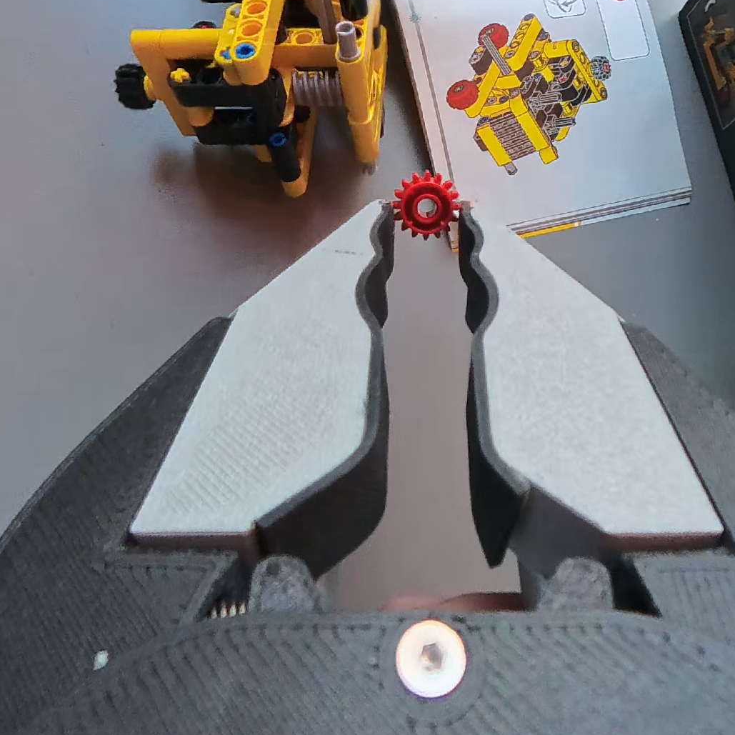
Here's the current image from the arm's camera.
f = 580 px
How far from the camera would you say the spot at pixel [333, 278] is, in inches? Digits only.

4.1

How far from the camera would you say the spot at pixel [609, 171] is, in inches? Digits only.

7.8

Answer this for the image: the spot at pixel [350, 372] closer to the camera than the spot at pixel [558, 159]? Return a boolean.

True

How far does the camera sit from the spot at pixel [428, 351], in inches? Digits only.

7.6

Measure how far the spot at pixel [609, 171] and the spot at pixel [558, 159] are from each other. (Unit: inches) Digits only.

0.8

